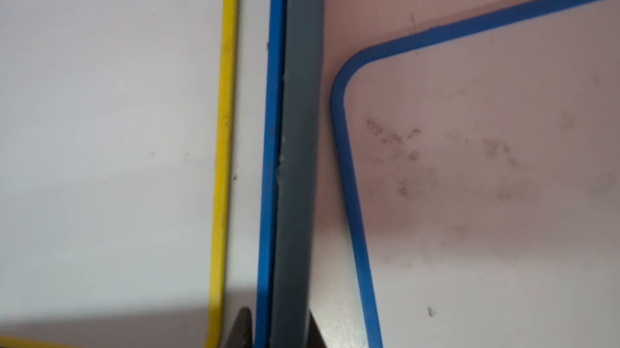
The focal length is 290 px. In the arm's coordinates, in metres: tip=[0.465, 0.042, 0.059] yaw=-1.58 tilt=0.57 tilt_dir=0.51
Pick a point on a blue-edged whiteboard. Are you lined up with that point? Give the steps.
Blue-edged whiteboard: pixel (521, 132)
Spot straight below the gripper: (310, 269)
Error right in the picture: about 0.085 m
Error up in the picture: about 0.060 m
Picture right, in the arm's axes = (cos(yaw), sin(yaw)) = (cos(-1.58), sin(-1.58)) = (-0.009, -1.000)
Picture up, in the arm's axes = (-sin(yaw), cos(yaw)) = (1.000, -0.009)
Move = error right * picture right + error up * picture up = 0.085 * (-0.009, -1.000) + 0.060 * (1.000, -0.009) = (0.059, -0.086) m
Target = tip + move = (0.465, 0.042) + (0.059, -0.086) = (0.524, -0.044) m
Length of the move = sqrt(0.059^2 + (-0.086)^2) = 0.104 m
Lined up (within 0.02 m)? 0.104 >= 0.02, so no
